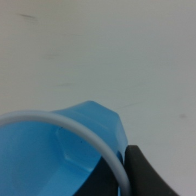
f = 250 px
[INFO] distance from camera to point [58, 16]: 10 inches
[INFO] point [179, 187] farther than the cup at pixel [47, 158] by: 3 inches
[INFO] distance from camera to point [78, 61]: 10 inches
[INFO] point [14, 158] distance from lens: 6 inches
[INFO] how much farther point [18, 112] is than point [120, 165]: 6 inches
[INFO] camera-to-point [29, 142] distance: 7 inches
